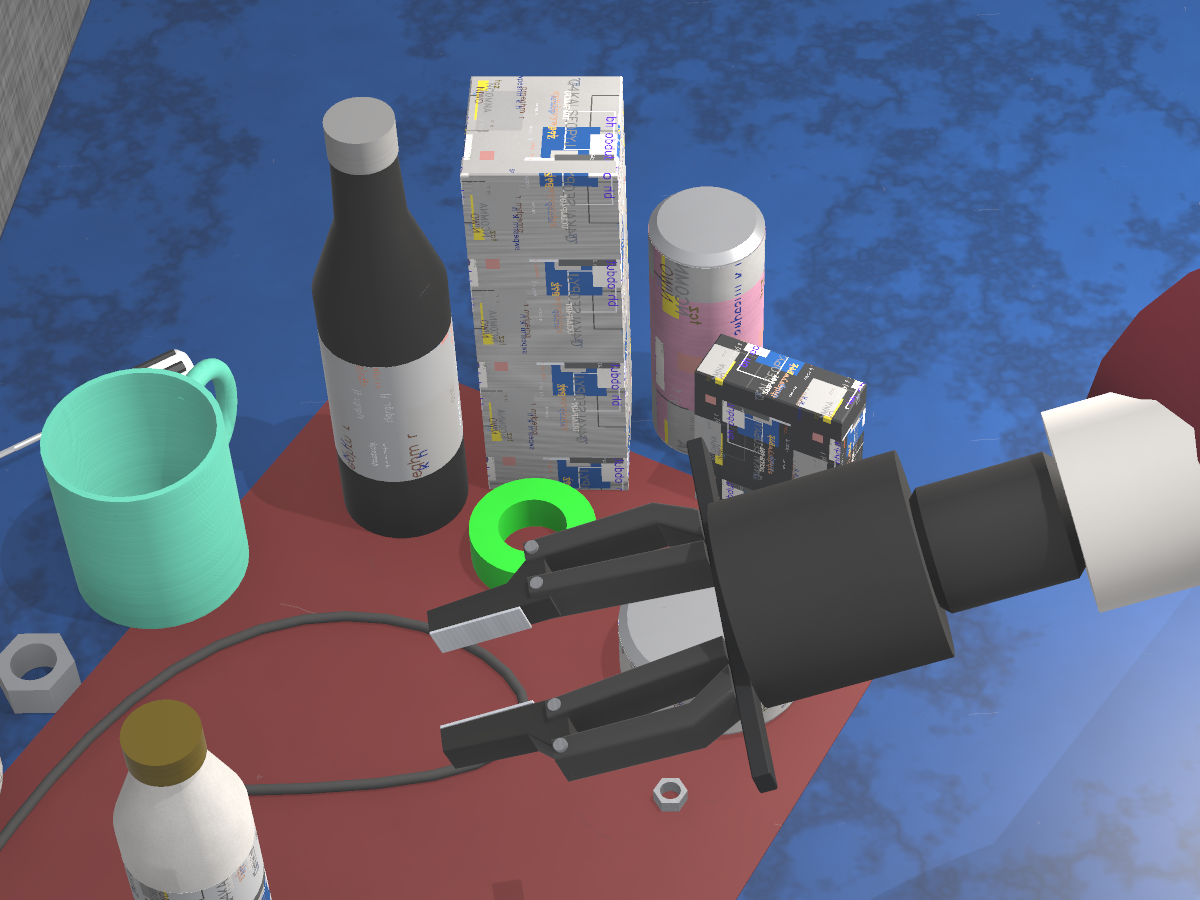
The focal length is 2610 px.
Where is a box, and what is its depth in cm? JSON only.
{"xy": [773, 416], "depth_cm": 117.4}
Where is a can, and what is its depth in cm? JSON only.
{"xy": [699, 294], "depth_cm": 117.7}
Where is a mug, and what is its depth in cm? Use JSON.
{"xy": [166, 530], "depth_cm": 115.4}
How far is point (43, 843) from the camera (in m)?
1.12
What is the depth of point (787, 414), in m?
1.17
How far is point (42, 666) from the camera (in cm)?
118.7
